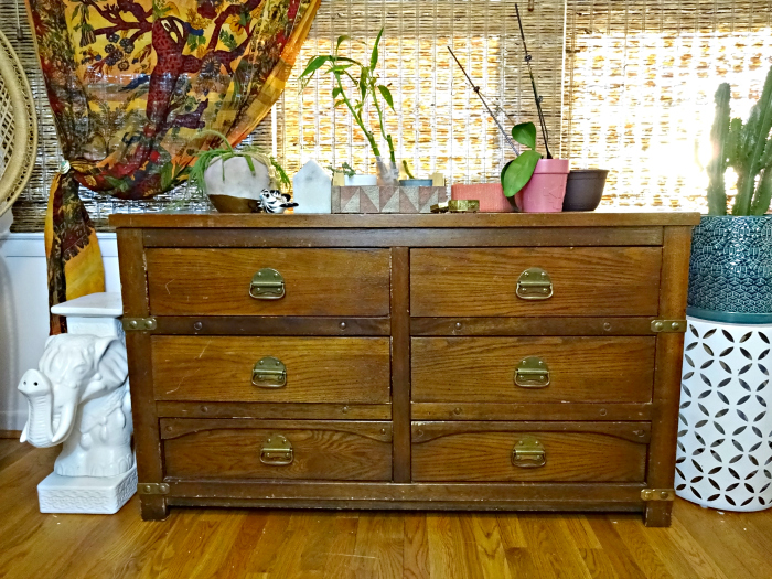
How much does the pink ceramic pot at (484,196) measure along its longest side? I need it in meters.
around 0.16 m

I'd like to know the distance between the grey ceramic pot at (585,189) and the pink ceramic pot at (484,196). I need it in meters.
around 0.23 m

Please, the length of the wooden dresser at (406,358)? I need it in meters.
around 1.21 m

